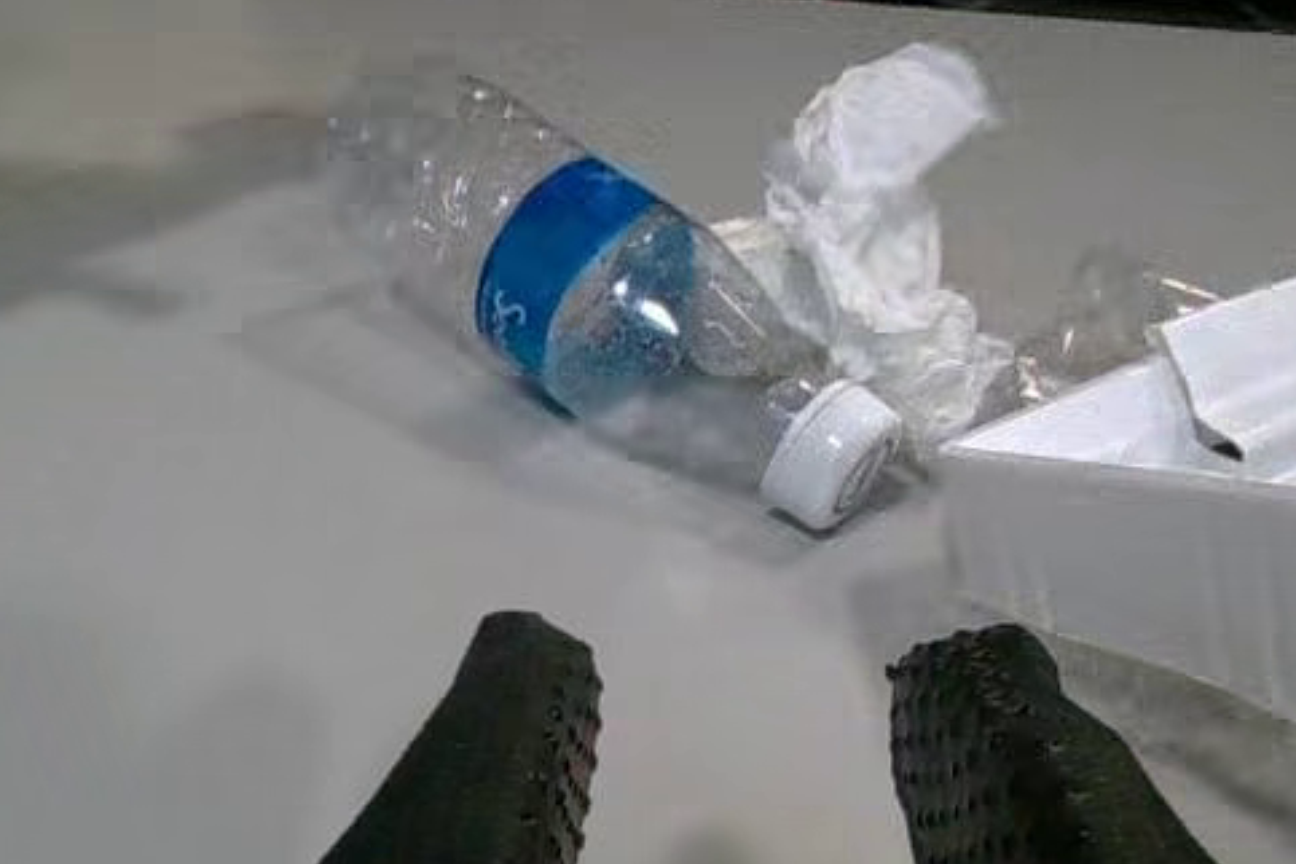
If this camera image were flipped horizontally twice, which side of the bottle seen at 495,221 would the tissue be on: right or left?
Right.
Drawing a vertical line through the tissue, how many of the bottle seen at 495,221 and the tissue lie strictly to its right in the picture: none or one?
None.
